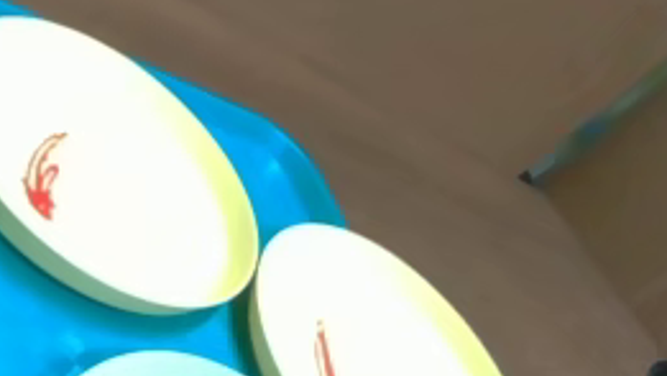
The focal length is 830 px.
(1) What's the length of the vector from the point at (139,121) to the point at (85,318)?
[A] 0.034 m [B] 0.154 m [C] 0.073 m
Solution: [B]
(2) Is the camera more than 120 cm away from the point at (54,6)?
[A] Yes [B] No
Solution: [B]
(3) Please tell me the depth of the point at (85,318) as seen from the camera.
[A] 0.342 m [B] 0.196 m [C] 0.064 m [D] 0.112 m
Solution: [A]
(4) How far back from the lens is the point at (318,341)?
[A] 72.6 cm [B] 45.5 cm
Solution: [B]
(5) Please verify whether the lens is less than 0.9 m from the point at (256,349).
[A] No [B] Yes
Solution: [B]
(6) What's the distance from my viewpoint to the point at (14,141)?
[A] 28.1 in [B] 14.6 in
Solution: [B]
